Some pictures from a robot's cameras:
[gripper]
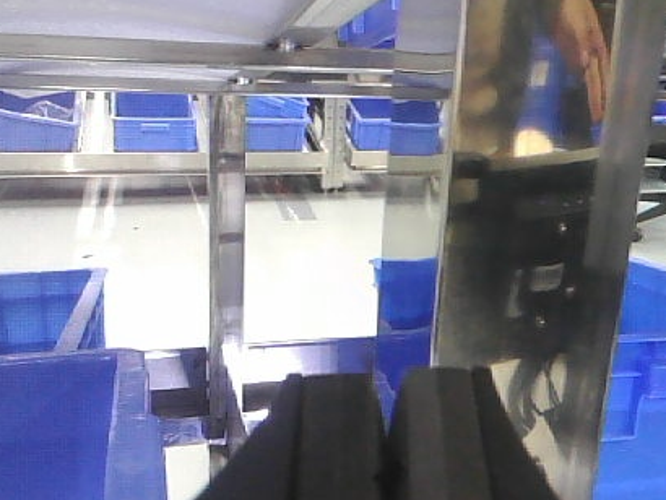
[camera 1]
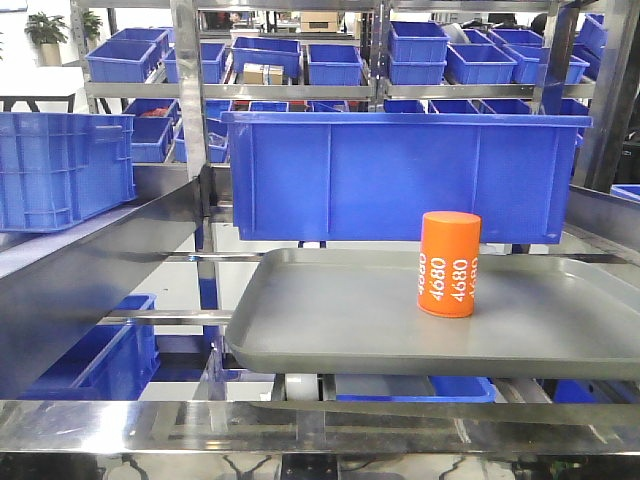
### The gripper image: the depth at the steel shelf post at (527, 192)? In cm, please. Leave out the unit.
18.7

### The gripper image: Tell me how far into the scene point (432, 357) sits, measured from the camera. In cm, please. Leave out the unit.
18.5

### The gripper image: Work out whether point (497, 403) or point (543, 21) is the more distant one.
point (543, 21)

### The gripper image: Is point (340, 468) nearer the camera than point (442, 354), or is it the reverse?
point (340, 468)

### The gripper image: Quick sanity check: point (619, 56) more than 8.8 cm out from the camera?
Yes.

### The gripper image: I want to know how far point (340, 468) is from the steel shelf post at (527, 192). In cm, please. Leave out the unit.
11.0

